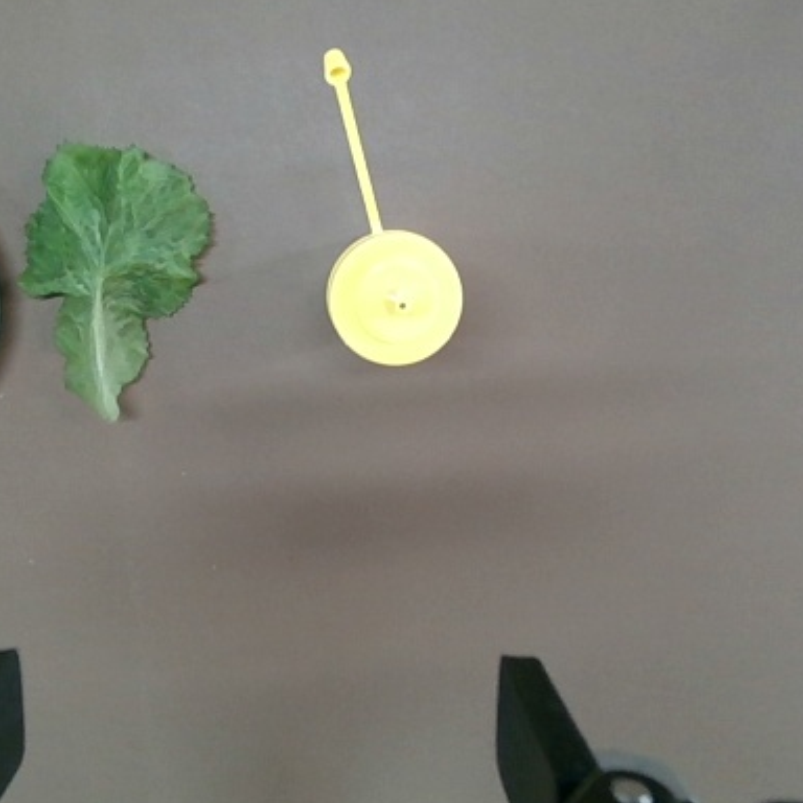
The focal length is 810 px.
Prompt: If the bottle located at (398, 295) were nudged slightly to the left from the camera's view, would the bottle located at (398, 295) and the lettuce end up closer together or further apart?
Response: Closer together.

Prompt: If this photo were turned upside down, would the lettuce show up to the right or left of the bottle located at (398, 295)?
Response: Right.

